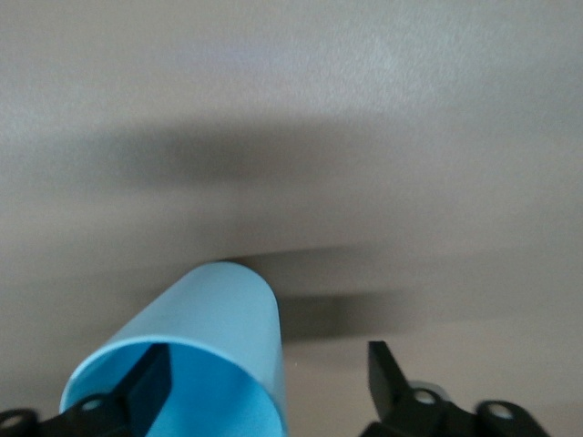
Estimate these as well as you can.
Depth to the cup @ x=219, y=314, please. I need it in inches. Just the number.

5.3

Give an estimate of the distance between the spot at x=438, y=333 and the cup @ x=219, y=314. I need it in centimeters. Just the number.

12.5

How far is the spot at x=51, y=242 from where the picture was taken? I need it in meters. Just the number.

0.186

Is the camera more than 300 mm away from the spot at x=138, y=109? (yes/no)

no

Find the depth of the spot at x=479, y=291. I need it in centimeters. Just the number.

18.4

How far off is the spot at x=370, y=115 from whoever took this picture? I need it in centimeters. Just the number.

16.0

